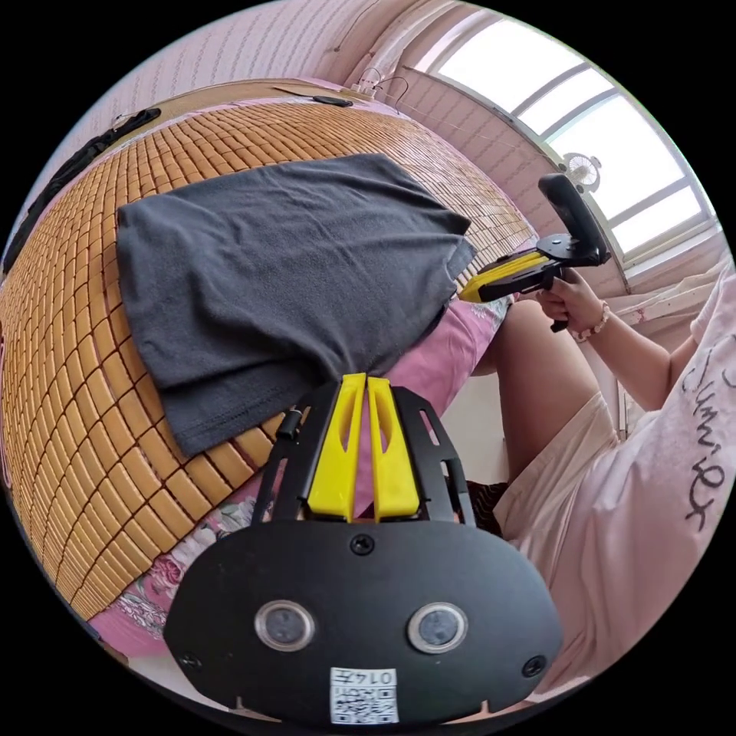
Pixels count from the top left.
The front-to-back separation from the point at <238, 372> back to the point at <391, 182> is 15.5 cm.
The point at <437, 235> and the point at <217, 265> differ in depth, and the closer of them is the point at <217, 265>.
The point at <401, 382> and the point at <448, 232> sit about 33.2 cm from each other.
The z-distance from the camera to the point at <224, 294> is 17.6 cm.
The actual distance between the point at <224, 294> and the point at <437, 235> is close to 35.4 cm.
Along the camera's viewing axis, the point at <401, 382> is 24.2 cm out.
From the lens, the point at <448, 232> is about 35.5 cm away.
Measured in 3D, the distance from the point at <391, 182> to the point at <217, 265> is 36.9 cm.
